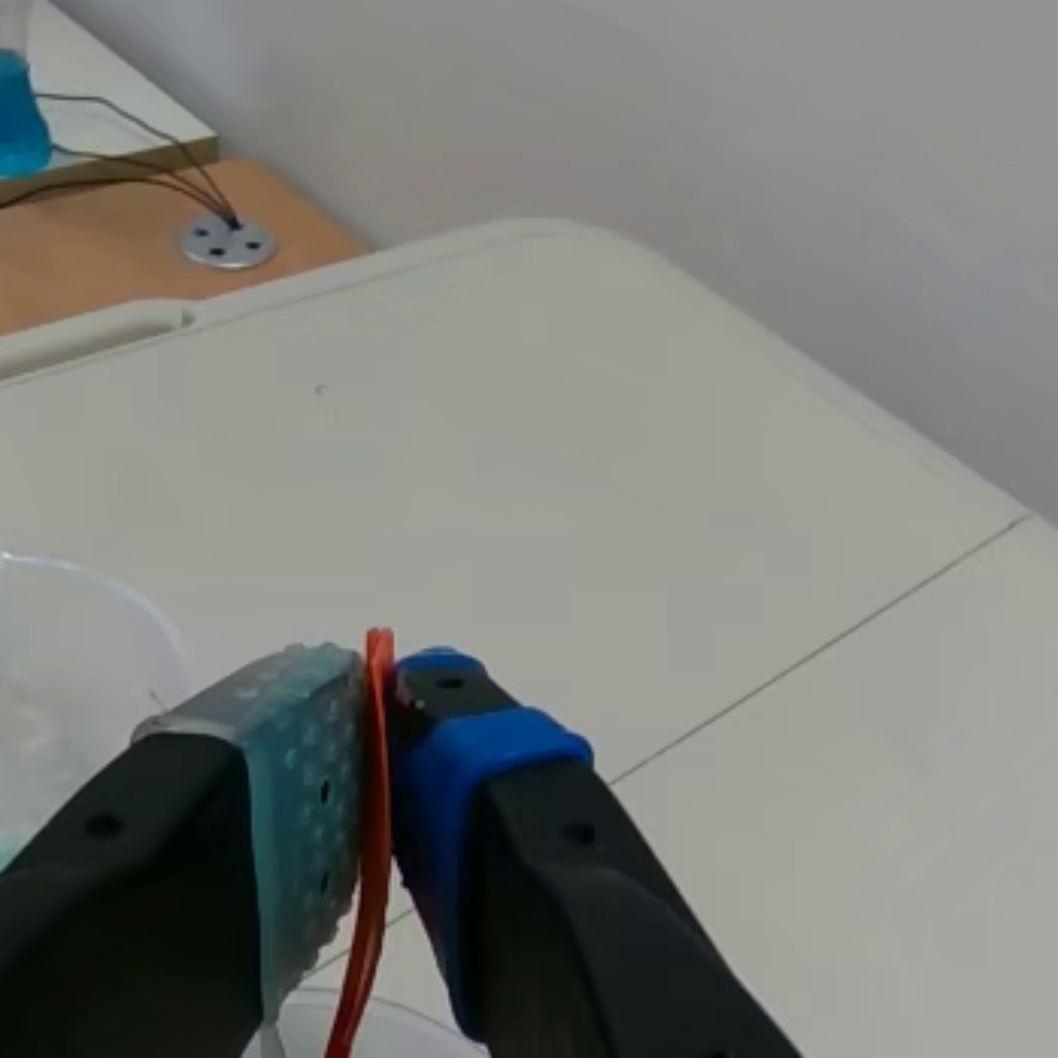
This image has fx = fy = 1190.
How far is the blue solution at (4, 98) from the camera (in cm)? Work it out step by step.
Actual size ≈ 8.8 cm
Edge pixels: (4, 50), (4, 174)
Size in the image = 174 - 50 = 124 px
Depth = focal length * actual size / size in the image = 1190 * 8.8 / 124 = 84.5 cm
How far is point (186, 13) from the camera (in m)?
0.991
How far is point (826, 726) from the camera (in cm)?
38.2
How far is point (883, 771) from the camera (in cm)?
37.3
